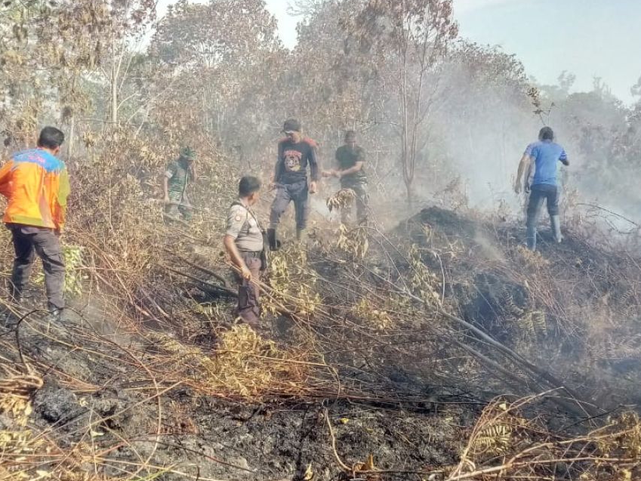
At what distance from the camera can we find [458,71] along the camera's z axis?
17639mm

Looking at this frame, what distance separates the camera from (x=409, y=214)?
37.7ft

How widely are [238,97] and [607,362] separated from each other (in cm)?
1431

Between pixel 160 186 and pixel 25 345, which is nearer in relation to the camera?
pixel 25 345

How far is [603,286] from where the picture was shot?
710 centimetres

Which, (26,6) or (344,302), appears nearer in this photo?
(344,302)

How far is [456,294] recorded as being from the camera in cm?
649

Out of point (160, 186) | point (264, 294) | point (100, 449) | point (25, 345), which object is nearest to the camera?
point (100, 449)

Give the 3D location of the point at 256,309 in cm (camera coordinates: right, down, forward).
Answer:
(-54, 58, 504)

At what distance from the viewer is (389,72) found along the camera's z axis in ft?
44.3

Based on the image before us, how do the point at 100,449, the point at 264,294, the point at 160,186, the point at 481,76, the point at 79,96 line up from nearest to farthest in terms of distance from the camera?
the point at 100,449
the point at 264,294
the point at 79,96
the point at 160,186
the point at 481,76

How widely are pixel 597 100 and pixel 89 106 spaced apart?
2696 cm

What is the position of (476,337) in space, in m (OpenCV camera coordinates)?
(1.37, 0.85, 5.23)

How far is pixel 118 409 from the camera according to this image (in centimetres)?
359

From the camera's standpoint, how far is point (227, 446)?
336 centimetres

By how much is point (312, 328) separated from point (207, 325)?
1.00 metres

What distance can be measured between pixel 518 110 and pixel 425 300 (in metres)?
16.4

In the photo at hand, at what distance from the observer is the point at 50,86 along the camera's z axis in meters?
9.04

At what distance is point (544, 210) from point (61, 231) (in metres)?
8.84

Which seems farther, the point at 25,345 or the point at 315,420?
the point at 25,345

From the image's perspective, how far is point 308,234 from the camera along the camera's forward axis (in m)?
7.31

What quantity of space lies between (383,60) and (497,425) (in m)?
10.2

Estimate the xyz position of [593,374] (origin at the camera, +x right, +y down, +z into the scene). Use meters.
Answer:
(2.34, 1.15, 5.11)
